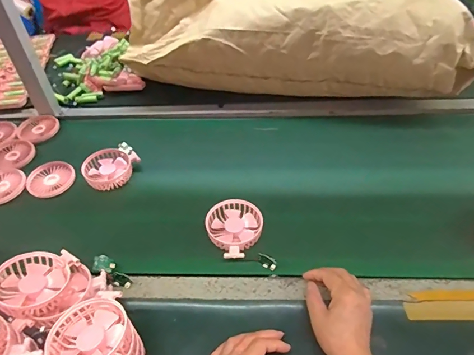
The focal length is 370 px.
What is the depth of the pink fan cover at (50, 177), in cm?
70.9
